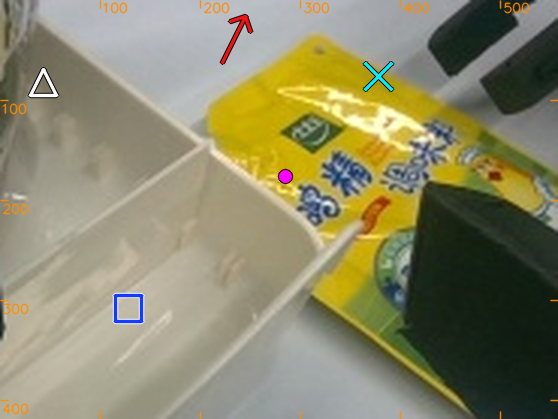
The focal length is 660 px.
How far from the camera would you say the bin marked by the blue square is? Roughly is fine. 24 centimetres
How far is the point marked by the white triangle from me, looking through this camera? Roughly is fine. 28 centimetres
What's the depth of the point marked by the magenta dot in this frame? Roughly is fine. 29 centimetres
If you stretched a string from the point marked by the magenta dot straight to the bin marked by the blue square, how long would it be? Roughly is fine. 9 centimetres
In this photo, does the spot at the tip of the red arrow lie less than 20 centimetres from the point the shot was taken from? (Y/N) N
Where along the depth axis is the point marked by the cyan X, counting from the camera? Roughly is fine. 36 centimetres
